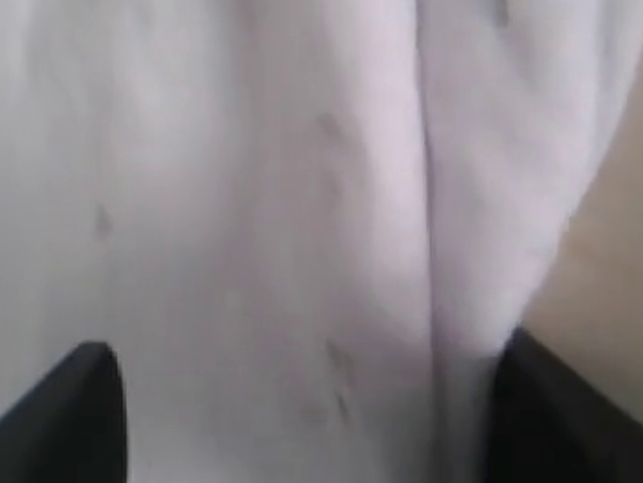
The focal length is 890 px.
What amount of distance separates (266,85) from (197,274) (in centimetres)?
3.8

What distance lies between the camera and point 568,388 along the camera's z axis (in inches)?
4.03

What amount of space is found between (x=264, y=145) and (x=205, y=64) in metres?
0.017

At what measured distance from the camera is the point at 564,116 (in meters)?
0.104

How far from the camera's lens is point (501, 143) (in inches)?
4.27

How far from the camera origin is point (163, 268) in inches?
6.15

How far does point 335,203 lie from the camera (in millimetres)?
125

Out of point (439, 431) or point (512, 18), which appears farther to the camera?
point (439, 431)

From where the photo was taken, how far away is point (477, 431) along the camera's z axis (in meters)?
0.107

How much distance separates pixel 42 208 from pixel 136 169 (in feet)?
0.103

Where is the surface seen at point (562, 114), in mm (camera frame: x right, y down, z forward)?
(28, -15, 104)

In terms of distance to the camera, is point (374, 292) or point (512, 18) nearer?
point (512, 18)

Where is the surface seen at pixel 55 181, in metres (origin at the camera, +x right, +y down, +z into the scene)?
(-0.050, -0.011, 0.168)

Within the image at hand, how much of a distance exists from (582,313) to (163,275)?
0.074 meters

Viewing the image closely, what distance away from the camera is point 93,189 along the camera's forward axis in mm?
161

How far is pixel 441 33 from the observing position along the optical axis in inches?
4.30

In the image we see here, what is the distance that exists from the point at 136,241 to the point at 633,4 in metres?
0.095

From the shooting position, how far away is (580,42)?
101mm

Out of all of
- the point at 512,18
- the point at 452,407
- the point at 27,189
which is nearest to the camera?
the point at 512,18

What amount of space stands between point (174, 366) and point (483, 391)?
0.242 feet

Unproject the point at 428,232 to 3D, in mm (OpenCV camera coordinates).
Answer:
(14, -1, 119)

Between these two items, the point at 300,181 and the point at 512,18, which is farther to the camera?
the point at 300,181

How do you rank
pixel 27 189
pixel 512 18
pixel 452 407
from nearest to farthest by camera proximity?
pixel 512 18
pixel 452 407
pixel 27 189
